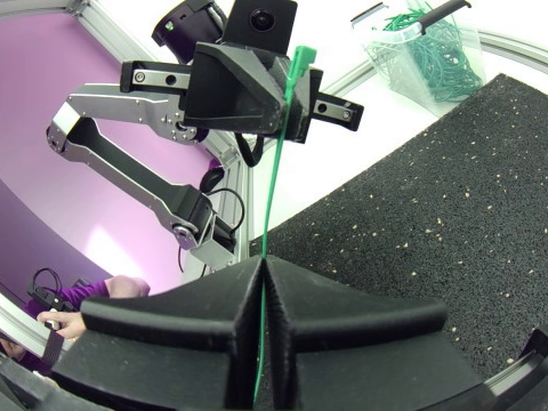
- Of the point at (270, 131) and the point at (133, 78), which has the smaller depth?
= point at (270, 131)
- Would you say the point at (384, 166) lies more than 30 cm from where the camera is? (yes/no)
= yes
- Looking at this photo, what's the depth of the point at (314, 207) in centimetres?
= 43.1
